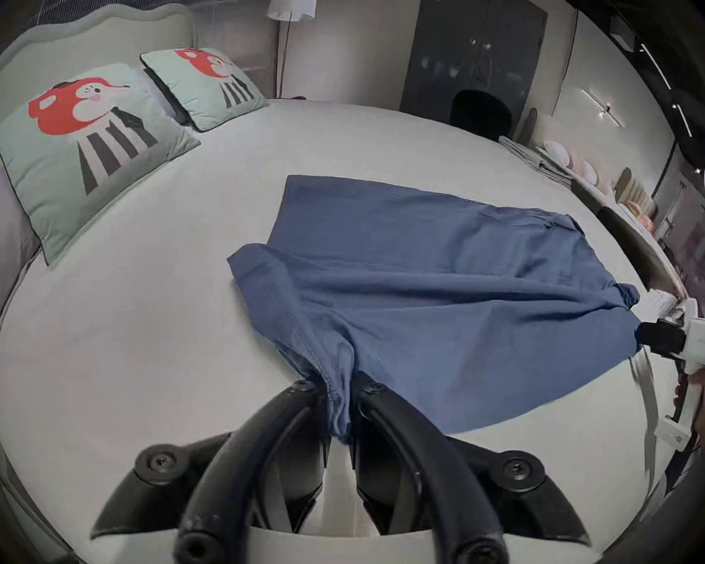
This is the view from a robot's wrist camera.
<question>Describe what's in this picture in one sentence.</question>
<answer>A black gripper holds the edge of a blue garment spread on a white bed, with a second gripper at its right side and two patterned pillows near the headboard.</answer>
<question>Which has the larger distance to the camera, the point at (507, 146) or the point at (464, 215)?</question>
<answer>the point at (507, 146)</answer>
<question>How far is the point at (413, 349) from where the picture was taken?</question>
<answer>16.7 centimeters</answer>
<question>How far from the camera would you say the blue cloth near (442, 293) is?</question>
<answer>19.8 centimeters</answer>
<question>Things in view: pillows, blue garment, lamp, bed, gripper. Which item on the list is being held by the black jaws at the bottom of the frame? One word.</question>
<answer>garment</answer>
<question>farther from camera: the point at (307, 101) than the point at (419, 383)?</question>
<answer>yes</answer>
